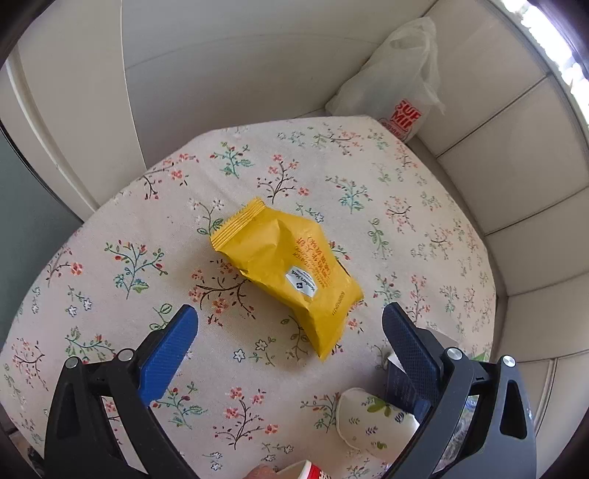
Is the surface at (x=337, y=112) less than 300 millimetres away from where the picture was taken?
no
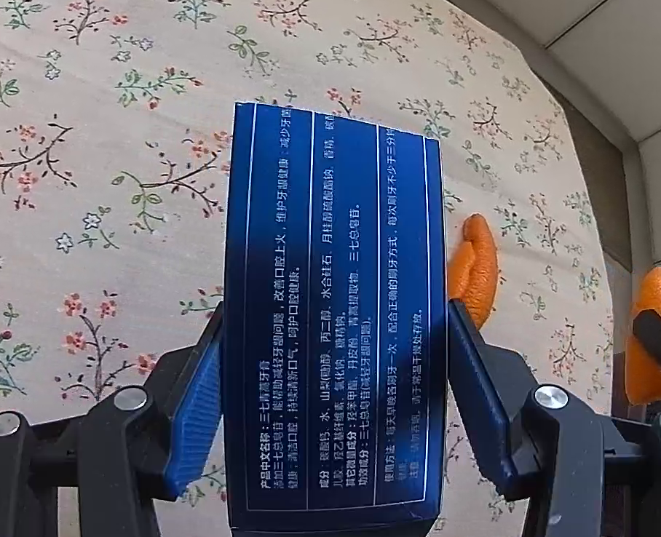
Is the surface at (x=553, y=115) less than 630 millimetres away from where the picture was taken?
yes
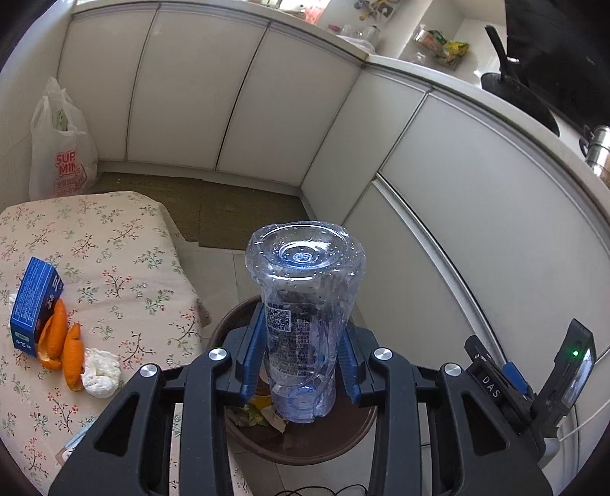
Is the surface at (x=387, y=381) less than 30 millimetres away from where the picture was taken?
no
